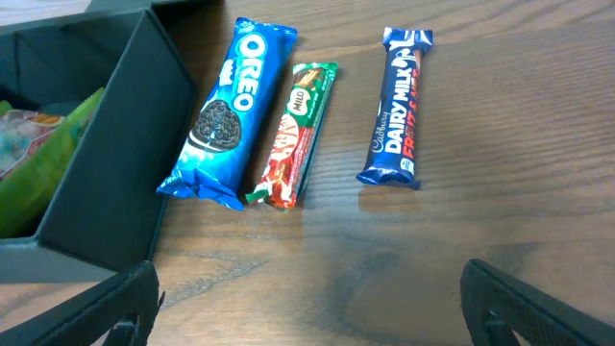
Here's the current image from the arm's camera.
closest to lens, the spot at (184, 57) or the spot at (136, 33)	the spot at (136, 33)
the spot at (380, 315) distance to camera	6.7 inches
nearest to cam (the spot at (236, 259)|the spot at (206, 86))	the spot at (236, 259)
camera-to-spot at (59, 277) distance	7.5 inches
